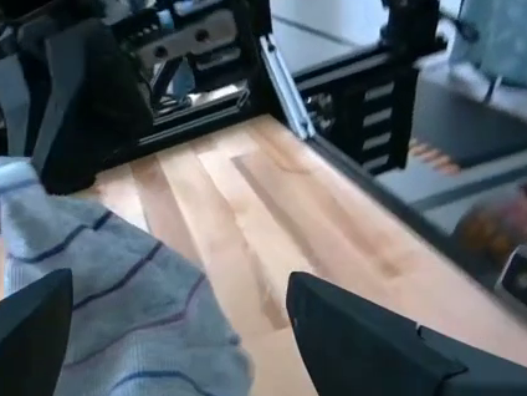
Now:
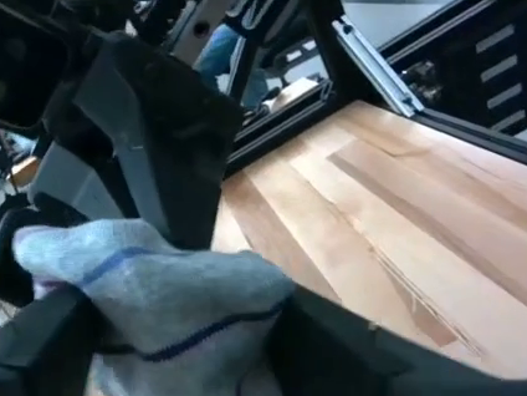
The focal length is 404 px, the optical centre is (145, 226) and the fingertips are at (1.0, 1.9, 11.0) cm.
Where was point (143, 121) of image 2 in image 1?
[76, 94]
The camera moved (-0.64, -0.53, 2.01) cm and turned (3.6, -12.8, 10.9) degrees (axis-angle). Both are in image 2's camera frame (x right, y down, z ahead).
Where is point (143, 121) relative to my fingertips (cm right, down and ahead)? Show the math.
Match in image 1: (76, 94)
Lens distortion: small
Corrected for the turn = (76, 94) rotated by (-3.6, 12.8, -10.9) degrees = (146, 130)
Disparity in y = 130 - 121 = 9 px, too small to triangulate
Depth: about 13.0 cm
Right of the camera = (x - centre x) * depth / focal length = (143 - 145) * 13.0 / 404 = -0.1 cm
Down from the camera = (y - centre y) * depth / focal length = (121 - 226) * 13.0 / 404 = -3.4 cm
Offset = (right, down, depth) - fingertips = (-0.1, -3.4, 13.0) - (1.0, 1.9, 11.0) = (-1.1, -5.3, 2.0) cm
Between the fingers? no
